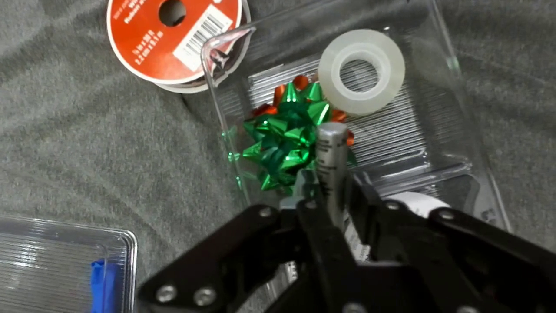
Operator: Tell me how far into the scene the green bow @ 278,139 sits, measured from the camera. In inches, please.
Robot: 7.4 in
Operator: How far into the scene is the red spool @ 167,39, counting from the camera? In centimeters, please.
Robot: 22.4 cm
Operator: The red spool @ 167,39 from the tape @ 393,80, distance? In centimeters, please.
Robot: 15.7 cm
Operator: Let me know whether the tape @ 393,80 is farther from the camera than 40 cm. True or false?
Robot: false
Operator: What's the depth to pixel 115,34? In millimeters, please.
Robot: 229 mm
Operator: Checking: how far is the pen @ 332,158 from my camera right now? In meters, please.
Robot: 0.151 m
